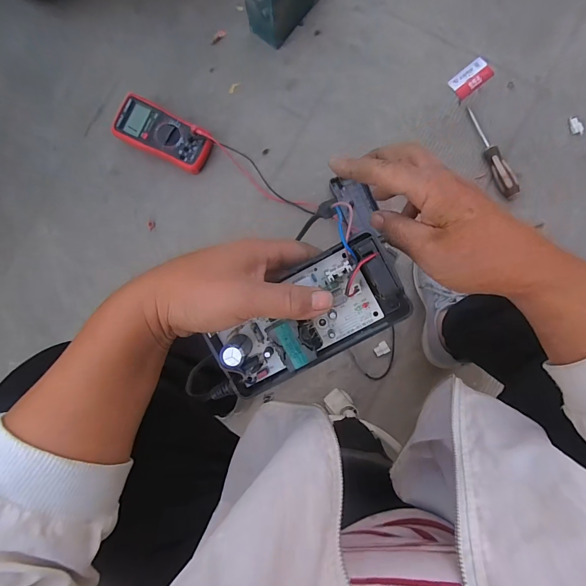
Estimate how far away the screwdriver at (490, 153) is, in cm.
71.9
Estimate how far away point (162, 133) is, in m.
0.704
